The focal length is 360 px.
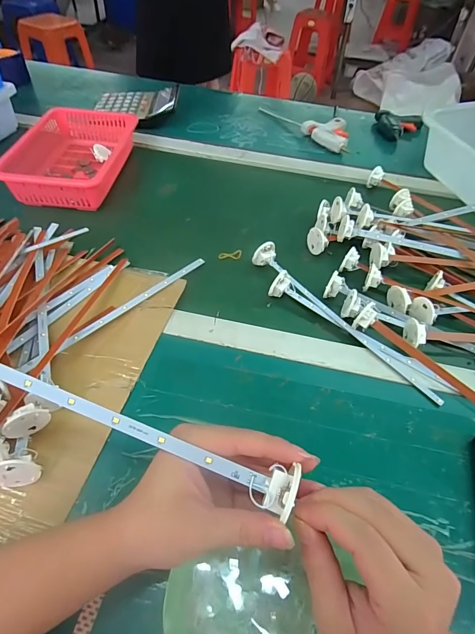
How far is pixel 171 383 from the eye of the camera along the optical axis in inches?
15.54

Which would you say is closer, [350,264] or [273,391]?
[273,391]

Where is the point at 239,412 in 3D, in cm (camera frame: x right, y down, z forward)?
(0.2, 10.0, 37.7)

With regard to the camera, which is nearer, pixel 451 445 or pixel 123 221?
pixel 451 445

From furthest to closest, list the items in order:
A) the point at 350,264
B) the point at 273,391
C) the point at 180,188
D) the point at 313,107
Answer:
1. the point at 313,107
2. the point at 180,188
3. the point at 350,264
4. the point at 273,391

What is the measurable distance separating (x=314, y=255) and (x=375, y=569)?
44.2cm

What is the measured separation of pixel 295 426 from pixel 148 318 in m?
0.214

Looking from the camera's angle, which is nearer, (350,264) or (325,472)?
(325,472)

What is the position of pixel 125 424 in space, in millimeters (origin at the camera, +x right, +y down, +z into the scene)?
(-74, 71, 237)

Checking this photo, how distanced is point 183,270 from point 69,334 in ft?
0.557

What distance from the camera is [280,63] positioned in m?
2.373

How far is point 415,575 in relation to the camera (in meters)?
0.186

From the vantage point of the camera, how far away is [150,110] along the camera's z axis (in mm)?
792

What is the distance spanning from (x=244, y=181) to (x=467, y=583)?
637 mm

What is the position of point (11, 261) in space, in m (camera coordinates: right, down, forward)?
(-0.286, -0.069, 0.461)

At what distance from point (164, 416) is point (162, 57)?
1.904 meters

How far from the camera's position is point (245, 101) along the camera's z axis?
92.6 centimetres

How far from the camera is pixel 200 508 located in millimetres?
210

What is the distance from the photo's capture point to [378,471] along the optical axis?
345 mm

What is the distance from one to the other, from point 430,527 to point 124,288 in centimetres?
42.2

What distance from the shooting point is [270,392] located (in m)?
0.390

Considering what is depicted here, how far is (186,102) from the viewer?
87.3cm

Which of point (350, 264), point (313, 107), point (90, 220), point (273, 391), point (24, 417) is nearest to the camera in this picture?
point (24, 417)
